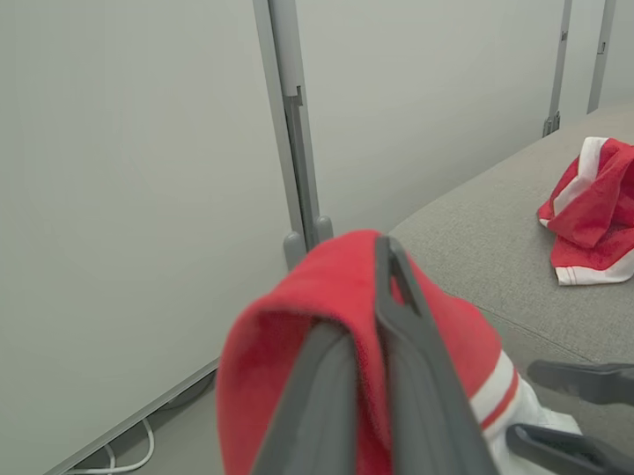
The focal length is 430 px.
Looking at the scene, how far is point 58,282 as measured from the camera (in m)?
0.597

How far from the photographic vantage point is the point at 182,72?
0.611m

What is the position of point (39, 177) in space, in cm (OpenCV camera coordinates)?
(-32.2, -7.1, 54.5)

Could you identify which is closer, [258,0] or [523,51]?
[258,0]

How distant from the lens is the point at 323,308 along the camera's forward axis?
0.078 m

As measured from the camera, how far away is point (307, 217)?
2.782 ft

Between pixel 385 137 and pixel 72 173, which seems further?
pixel 385 137

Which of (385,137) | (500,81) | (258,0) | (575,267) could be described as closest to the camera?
(575,267)

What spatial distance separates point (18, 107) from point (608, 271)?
657 millimetres

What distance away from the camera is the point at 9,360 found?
23.11 inches

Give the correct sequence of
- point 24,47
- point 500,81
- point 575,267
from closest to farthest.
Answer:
point 575,267
point 24,47
point 500,81

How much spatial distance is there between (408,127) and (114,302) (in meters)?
0.661

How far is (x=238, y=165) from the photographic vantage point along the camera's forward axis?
711 millimetres

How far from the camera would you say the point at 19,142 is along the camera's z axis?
0.521 meters

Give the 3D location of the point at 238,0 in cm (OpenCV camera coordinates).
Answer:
(-11.2, -34.2, 62.5)

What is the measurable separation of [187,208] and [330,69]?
345mm

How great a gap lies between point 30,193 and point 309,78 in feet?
1.432

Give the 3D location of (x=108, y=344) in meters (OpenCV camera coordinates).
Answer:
(-0.295, 0.153, 0.667)

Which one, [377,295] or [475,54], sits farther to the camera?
[475,54]

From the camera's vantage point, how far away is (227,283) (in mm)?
771

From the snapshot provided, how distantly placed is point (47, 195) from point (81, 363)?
0.799ft

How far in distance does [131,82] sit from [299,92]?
0.267m

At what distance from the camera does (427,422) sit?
2.21 inches
